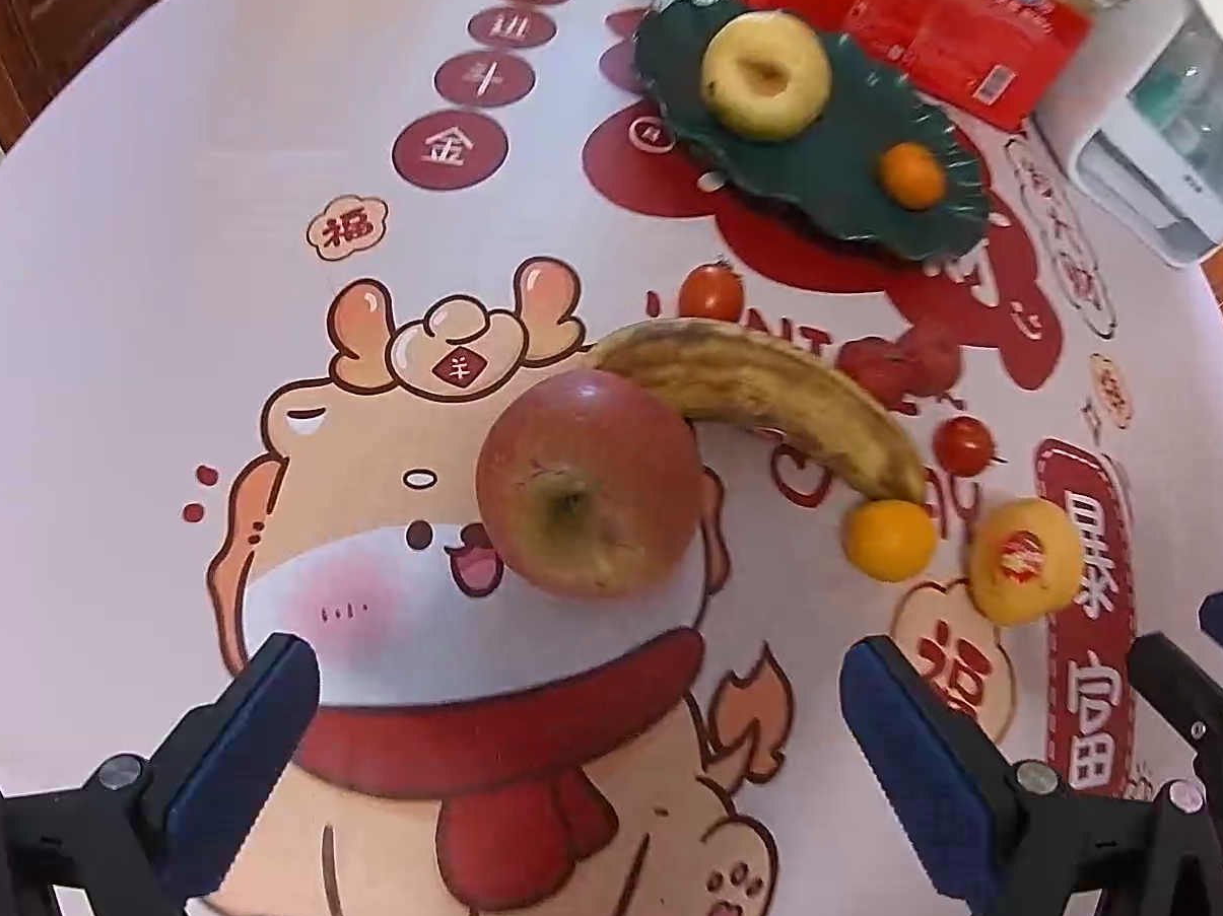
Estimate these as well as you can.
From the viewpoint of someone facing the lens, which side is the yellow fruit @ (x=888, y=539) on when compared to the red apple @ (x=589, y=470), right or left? left
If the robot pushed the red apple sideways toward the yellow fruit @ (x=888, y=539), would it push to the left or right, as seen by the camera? right
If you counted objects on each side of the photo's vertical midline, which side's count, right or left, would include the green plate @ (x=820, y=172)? right
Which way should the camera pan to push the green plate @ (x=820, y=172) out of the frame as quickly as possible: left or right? left
